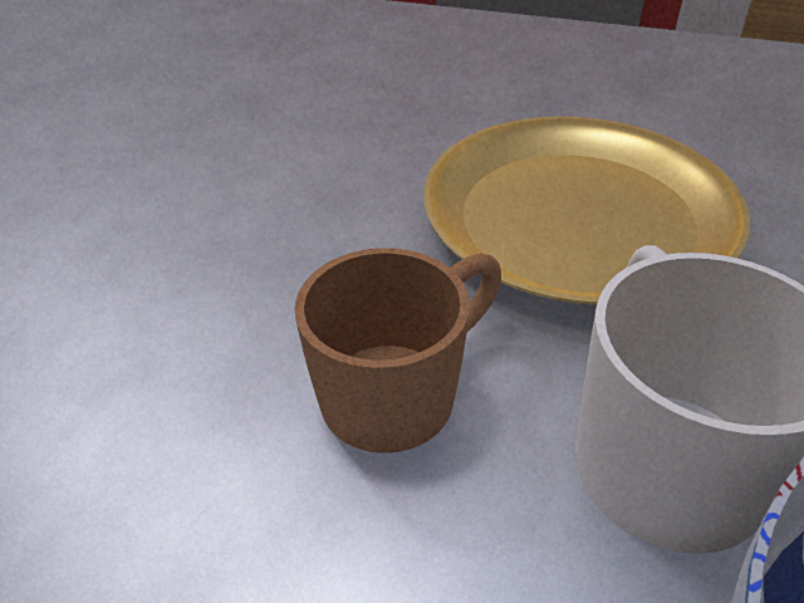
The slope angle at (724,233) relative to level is 34 degrees.
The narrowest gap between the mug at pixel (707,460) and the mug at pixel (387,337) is 5.2 centimetres.
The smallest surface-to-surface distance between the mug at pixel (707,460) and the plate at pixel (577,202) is 1.3 centimetres.
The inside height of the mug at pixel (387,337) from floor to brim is 5.9 centimetres.
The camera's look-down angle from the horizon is 43 degrees.
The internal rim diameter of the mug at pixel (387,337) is 6.8 centimetres.
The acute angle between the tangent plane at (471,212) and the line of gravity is 90 degrees.
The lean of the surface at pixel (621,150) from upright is 61 degrees.
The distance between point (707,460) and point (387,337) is 17.3 centimetres.
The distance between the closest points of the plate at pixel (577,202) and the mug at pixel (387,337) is 1.5 centimetres.
